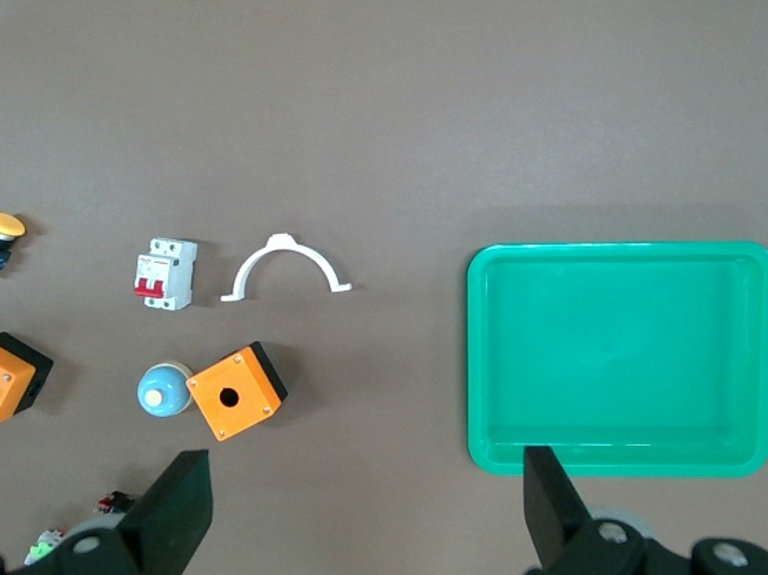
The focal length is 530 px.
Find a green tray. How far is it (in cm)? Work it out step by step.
Position in the image: (624, 356)
Edge pixels: (622, 242), (622, 475)
Apparent span = 475 - 242 = 233 px
True span ≈ 26.4 cm
Distance from the camera = focal length · true span / apparent span = 530 · 26.4 / 233 = 60.1 cm
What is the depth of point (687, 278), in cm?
60.2
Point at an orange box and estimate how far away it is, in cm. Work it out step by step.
Position in the image: (238, 392)
Edge pixels: (203, 412), (274, 372)
Apparent span = √((274 - 203)² + (412 - 372)²) = 81 px
True span ≈ 8.6 cm
Distance from the camera = focal length · true span / apparent span = 530 · 8.6 / 81 = 56.3 cm
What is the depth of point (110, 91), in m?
0.625
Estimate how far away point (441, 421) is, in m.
0.634
